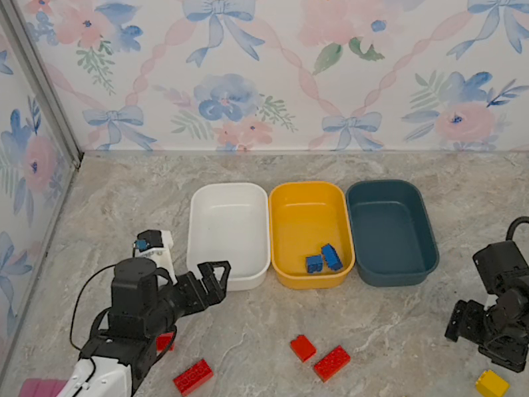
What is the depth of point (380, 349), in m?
0.920
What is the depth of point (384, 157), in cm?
123.2
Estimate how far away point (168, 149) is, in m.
1.260
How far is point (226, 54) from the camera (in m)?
1.058
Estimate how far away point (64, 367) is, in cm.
89.7
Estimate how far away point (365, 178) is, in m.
1.190
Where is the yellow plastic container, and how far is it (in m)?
(311, 236), 1.060 m
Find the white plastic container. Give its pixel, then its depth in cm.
(219, 214), 114.2 cm
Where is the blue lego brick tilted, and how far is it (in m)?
(333, 260), 1.002 m
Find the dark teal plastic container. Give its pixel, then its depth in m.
(394, 240), 1.066 m
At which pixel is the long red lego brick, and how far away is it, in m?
(190, 380), 0.867 m
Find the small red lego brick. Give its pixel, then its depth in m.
(302, 346), 0.916 m
